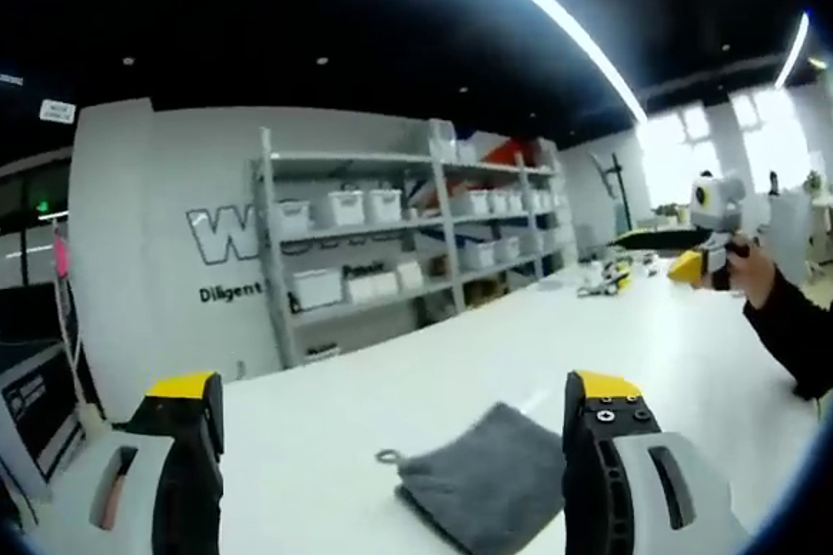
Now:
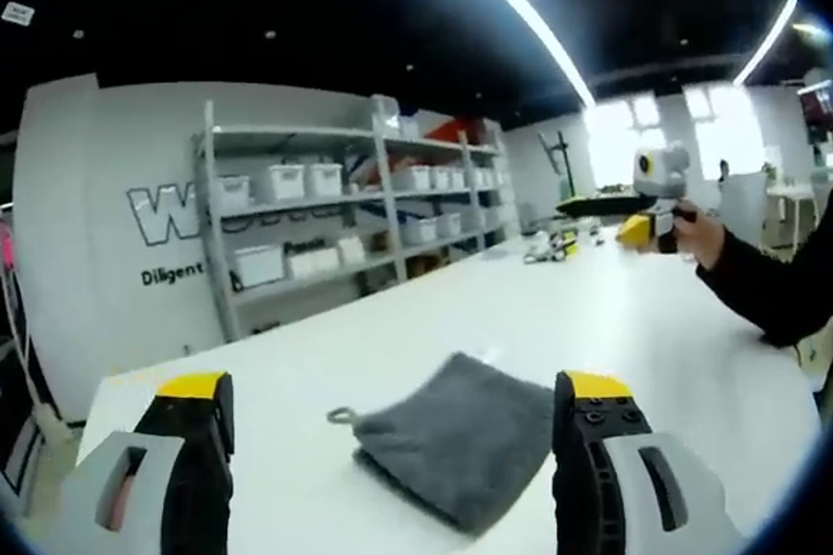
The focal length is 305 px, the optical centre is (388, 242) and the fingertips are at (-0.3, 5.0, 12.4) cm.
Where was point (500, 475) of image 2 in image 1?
[519, 521]
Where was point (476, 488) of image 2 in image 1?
[497, 529]
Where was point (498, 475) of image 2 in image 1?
[518, 520]
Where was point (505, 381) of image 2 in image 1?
[538, 433]
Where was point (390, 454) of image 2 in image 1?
[427, 493]
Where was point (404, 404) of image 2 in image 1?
[447, 449]
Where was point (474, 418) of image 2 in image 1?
[505, 468]
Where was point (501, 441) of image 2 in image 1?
[525, 489]
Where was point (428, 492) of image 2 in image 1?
[454, 528]
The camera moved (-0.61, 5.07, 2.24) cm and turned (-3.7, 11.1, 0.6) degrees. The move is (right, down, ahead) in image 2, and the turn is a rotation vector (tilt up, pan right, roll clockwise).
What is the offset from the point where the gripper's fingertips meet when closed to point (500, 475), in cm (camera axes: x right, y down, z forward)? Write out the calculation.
In image 1: (519, 521)
Lens distortion: too large to triangulate
Estimated depth: about 18.5 cm
Right of the camera: about 9.2 cm
Down from the camera: about 19.4 cm
Offset = (right, down, depth) - fingertips = (9.2, 19.4, 18.5) - (-0.3, 5.0, 12.4) = (9.5, 14.4, 6.1) cm
Between the fingers? no
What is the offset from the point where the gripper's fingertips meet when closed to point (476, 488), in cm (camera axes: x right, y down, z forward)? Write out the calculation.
In image 1: (497, 529)
Lens distortion: too large to triangulate
Estimated depth: about 17.7 cm
Right of the camera: about 7.0 cm
Down from the camera: about 19.8 cm
Offset = (right, down, depth) - fingertips = (7.0, 19.8, 17.7) - (-0.3, 5.0, 12.4) = (7.3, 14.8, 5.3) cm
Between the fingers? no
